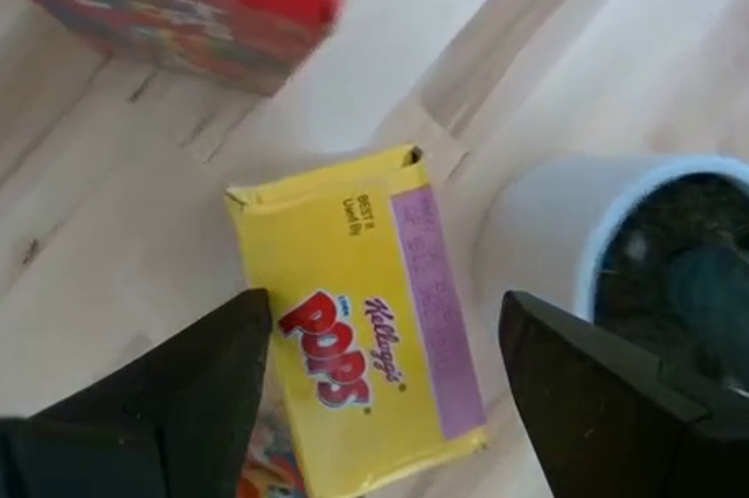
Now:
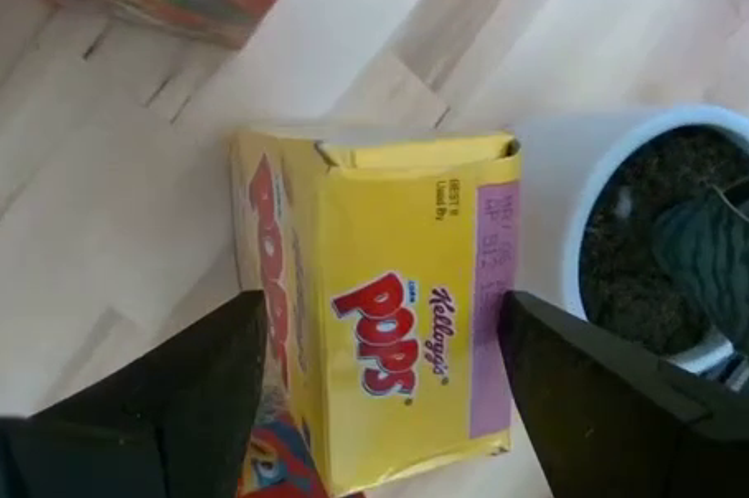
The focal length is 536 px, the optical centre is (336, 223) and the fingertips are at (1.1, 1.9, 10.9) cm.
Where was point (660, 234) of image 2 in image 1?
[674, 278]
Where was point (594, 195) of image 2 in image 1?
[606, 238]
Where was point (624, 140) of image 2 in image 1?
[633, 186]
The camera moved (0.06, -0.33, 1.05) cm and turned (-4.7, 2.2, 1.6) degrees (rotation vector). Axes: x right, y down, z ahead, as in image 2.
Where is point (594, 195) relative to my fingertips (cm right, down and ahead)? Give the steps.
Same point in image 1: (606, 238)
Lens distortion: small
Without the rotation = (606, 238) rotated by (4.7, -2.2, -1.6) degrees = (581, 187)
Shift in x = 581 - 594 = -13 px
Pixels from centre = 581 - 336 = 245 px
Depth = (focal length * move right - pixels from centre * move ahead) / shift = (536 * 0.06 - 245 * 1.05) / (-13) = (32.16 - 257.25) / (-13) = -225.09 / (-13) = 17.3 cm
Right of the camera = (x - centre x) * depth / focal length = (594 - 336) * 17.3 / 536 = 8.3 cm
Down from the camera = (y - centre y) * depth / focal length = (195 - 223) * 17.3 / 536 = -0.9 cm
From the fingertips = (right, down, depth) - fingertips = (8.3, -0.9, 17.3) - (1.1, 1.9, 10.9) = (7.2, -2.8, 6.4) cm
Between the fingers? no
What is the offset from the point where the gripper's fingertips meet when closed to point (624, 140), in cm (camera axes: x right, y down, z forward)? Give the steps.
Same point in image 1: (633, 186)
Lens distortion: small
Without the rotation = (633, 186) rotated by (4.7, -2.2, -1.6) degrees = (608, 135)
Shift in x = 608 - 624 = -16 px
Pixels from centre = 608 - 336 = 272 px
Depth = (focal length * move right - pixels from centre * move ahead) / shift = (536 * 0.06 - 272 * 1.05) / (-16) = (32.16 - 285.6) / (-16) = -253.44 / (-16) = 15.8 cm
Right of the camera = (x - centre x) * depth / focal length = (624 - 336) * 15.8 / 536 = 8.5 cm
Down from the camera = (y - centre y) * depth / focal length = (140 - 223) * 15.8 / 536 = -2.4 cm
From the fingertips = (right, down, depth) - fingertips = (8.5, -2.4, 15.8) - (1.1, 1.9, 10.9) = (7.4, -4.3, 4.9) cm
Between the fingers? no
